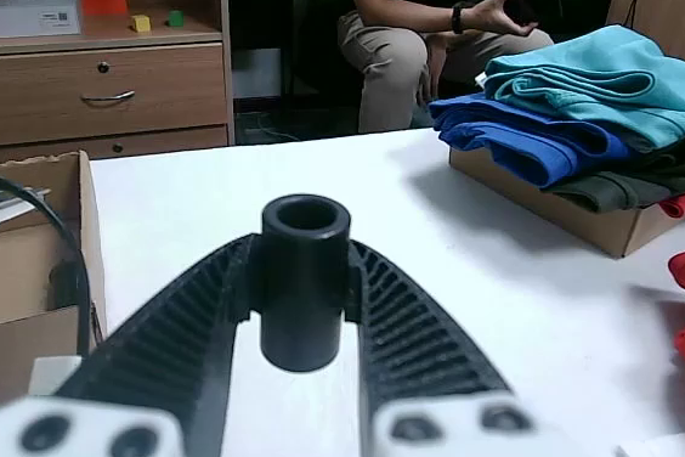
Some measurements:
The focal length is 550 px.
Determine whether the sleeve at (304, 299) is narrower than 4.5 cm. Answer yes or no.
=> Yes.
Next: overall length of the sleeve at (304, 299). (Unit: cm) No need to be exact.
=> It's about 4 cm long.
